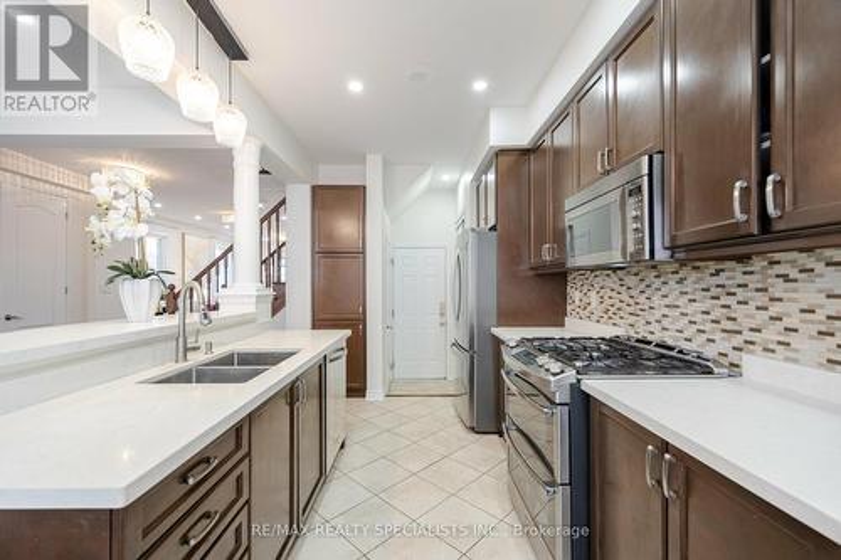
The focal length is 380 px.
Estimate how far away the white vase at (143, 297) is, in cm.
187.8
